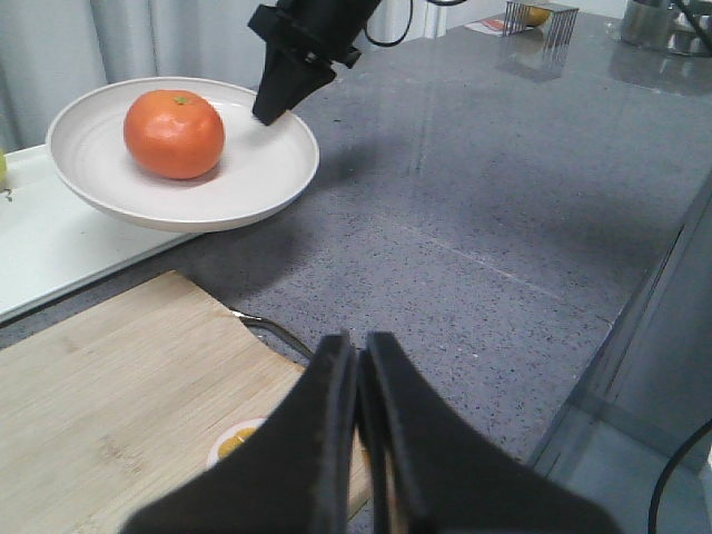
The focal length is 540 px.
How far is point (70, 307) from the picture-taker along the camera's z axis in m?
0.42

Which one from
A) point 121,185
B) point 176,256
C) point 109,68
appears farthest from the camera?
point 109,68

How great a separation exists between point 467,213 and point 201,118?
294mm

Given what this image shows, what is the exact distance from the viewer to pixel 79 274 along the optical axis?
1.475 feet

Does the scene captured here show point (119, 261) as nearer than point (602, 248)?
Yes

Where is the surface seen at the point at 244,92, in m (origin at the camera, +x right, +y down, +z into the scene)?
(-0.104, -0.138, 0.505)

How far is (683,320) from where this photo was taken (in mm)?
1109

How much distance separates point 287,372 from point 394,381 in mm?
275

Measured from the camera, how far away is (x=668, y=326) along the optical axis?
113.3 centimetres

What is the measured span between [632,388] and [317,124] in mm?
980

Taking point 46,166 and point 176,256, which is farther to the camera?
point 46,166

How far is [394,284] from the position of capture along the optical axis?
46.9 cm

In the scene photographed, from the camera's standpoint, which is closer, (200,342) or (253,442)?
(253,442)

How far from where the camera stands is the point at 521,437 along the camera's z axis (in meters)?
0.35

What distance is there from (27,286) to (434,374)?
0.32 m

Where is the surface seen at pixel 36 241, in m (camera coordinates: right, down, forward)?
(-0.283, 0.000, 0.486)

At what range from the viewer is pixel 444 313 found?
441 mm

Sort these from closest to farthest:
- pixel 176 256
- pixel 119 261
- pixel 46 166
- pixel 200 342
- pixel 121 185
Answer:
pixel 200 342 < pixel 121 185 < pixel 119 261 < pixel 176 256 < pixel 46 166

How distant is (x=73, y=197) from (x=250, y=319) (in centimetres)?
26.6

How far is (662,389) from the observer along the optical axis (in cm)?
121.5

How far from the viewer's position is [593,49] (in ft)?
3.89

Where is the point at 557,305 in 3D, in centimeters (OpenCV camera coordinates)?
(16.8, 5.3, 45.7)

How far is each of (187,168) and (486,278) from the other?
0.879 feet
